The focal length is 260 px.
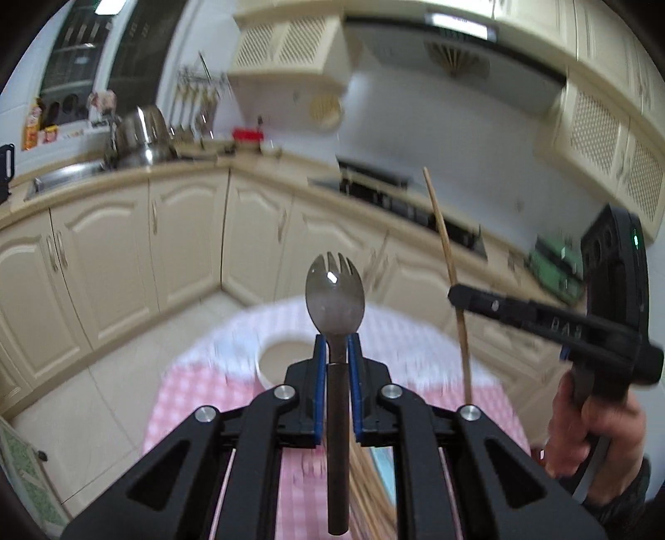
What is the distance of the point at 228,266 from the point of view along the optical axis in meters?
1.334

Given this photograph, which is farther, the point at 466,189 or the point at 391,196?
the point at 466,189

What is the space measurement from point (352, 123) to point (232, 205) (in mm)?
813

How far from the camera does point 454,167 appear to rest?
1.132 m

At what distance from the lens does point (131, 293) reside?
0.859m

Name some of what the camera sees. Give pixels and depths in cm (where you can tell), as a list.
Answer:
- tiled floor [104, 407]
- dark spork [335, 291]: 13.0 cm

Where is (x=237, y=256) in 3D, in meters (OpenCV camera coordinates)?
(-0.508, -0.110, 1.268)

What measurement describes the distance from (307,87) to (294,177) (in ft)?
2.682

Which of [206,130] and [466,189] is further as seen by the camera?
[206,130]

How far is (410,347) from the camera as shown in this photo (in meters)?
0.436

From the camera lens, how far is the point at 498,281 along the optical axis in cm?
71.6

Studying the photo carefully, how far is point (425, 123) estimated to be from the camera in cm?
110.6

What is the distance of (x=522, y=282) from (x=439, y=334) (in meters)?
0.516

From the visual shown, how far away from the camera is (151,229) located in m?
0.839

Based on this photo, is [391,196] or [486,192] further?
[486,192]

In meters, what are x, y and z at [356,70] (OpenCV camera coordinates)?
(0.124, -1.208, 1.126)

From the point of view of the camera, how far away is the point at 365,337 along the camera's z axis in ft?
1.414

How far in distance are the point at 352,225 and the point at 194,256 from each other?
2.632 ft
